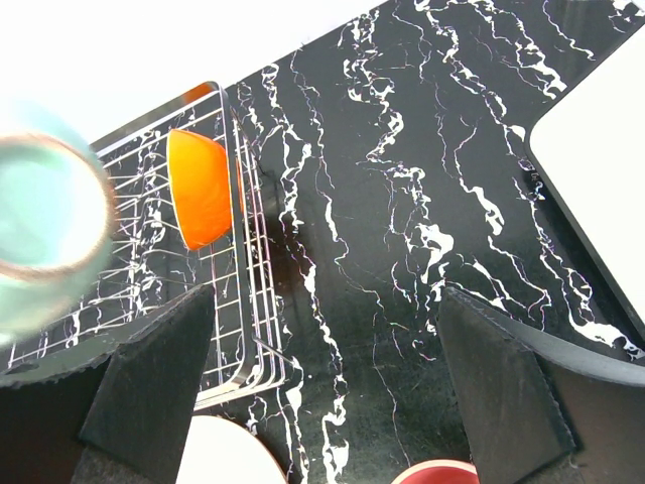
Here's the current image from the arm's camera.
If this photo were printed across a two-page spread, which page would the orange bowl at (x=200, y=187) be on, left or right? Left
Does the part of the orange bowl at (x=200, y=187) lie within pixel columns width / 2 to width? No
